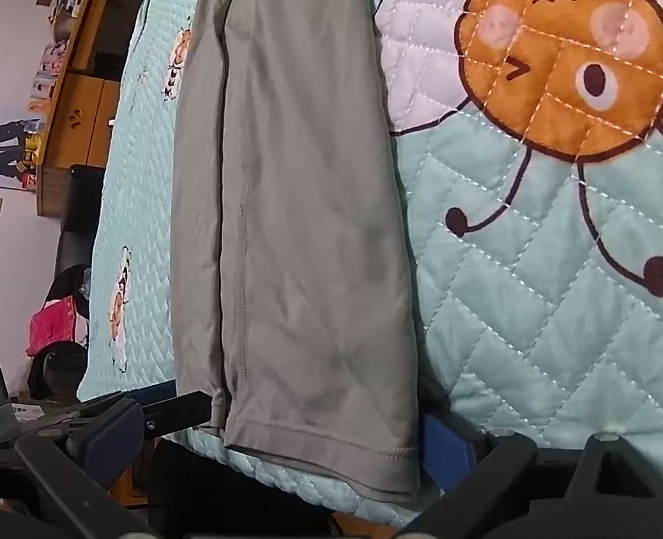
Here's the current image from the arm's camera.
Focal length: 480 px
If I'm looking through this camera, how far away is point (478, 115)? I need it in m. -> Roughly 0.13 m
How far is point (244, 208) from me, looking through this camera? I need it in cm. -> Roughly 26 cm
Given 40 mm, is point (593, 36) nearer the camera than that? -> No
